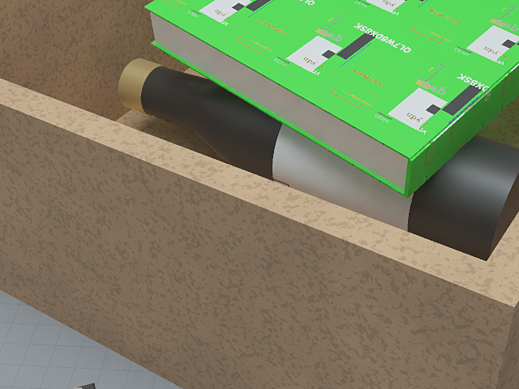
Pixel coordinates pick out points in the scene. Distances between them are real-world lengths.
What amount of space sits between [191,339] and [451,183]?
13.6 centimetres

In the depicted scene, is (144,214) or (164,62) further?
(164,62)

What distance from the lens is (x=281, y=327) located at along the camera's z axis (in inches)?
11.48

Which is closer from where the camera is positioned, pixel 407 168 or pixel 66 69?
pixel 407 168

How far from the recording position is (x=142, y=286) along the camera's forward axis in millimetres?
330

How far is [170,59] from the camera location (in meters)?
0.544

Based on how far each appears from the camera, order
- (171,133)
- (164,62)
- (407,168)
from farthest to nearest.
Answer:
(164,62)
(171,133)
(407,168)

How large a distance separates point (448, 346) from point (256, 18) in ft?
0.729

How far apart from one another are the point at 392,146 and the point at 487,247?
2.60 inches

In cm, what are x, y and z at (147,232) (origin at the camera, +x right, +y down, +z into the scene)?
(-4.1, 1.4, 30.6)

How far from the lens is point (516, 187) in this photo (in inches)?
14.67

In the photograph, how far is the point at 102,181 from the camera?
30.5cm

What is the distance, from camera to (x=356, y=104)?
0.370m

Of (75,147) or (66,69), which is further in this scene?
(66,69)

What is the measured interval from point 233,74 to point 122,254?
0.124 m

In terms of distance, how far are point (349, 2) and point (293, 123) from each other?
0.242ft

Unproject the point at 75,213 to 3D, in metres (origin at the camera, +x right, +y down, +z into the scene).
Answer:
(-0.073, 0.008, 0.328)

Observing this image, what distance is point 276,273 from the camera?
27.6 centimetres

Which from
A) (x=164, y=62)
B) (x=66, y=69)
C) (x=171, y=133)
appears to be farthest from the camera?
(x=164, y=62)

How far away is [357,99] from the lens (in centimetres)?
37.2

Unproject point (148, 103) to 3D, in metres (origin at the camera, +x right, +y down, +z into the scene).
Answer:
(-0.063, -0.052, 0.473)

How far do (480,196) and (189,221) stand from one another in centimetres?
14.5

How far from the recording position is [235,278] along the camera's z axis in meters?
0.291
